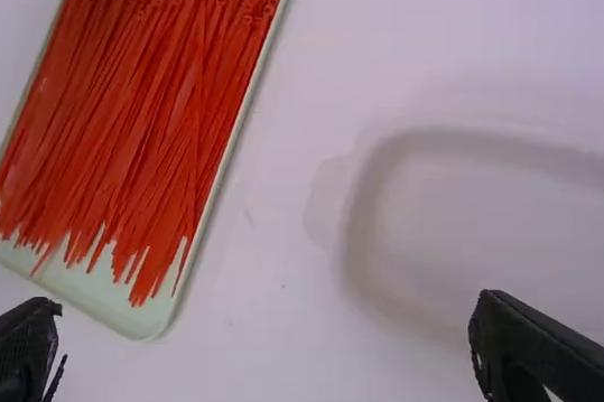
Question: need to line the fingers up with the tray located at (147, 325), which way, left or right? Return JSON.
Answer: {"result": "left"}

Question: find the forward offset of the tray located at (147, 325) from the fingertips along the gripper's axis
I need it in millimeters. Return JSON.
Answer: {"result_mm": 198}

